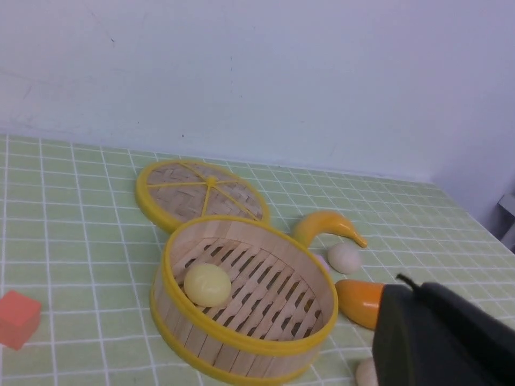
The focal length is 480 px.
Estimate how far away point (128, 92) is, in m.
0.794
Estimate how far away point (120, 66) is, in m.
0.763
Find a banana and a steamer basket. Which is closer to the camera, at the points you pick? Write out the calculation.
Banana: pixel (324, 221), depth ≈ 81.6 cm
Steamer basket: pixel (248, 341), depth ≈ 47.8 cm
Depths: 47.8 < 81.6
Closer: steamer basket
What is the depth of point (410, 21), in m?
0.894
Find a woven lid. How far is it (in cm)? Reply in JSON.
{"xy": [186, 189], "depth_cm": 75.1}
